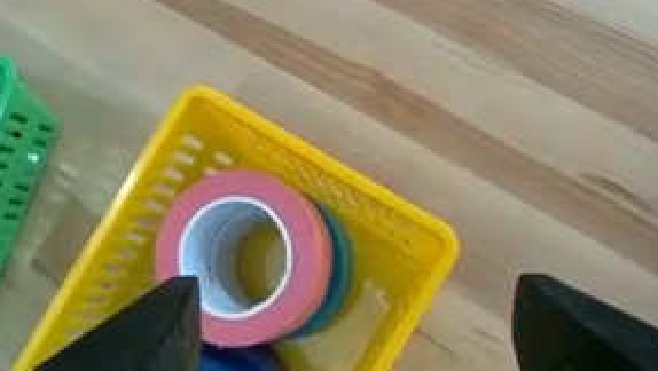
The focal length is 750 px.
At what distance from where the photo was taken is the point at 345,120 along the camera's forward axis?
1.021ft

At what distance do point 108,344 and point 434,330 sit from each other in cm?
22.3

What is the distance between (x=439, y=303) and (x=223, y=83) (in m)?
0.131

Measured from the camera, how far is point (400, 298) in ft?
0.963

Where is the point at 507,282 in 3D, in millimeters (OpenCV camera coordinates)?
(68, 37, 288)

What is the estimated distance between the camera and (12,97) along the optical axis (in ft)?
0.931

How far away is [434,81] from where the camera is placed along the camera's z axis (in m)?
0.306

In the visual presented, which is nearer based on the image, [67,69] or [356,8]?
[356,8]

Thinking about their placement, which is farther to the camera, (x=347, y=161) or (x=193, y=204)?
(x=347, y=161)

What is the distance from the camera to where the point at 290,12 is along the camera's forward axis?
12.75 inches

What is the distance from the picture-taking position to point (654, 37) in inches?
11.43

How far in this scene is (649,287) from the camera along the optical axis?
0.278m

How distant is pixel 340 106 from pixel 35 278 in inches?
6.20

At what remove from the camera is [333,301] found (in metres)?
0.280

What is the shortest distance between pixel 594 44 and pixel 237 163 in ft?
0.493

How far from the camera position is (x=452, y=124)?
0.990 feet

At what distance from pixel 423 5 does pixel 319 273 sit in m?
0.127

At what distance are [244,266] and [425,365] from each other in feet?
0.271

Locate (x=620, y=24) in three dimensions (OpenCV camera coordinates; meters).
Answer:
(0.113, -0.063, 0.294)

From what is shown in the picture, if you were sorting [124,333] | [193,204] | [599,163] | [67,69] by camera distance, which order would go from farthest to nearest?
[67,69] → [599,163] → [193,204] → [124,333]

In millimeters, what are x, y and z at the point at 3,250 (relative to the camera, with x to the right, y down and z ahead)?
(-146, 29, 327)

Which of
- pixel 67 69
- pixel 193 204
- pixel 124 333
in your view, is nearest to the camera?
pixel 124 333

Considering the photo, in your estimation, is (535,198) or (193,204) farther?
(535,198)
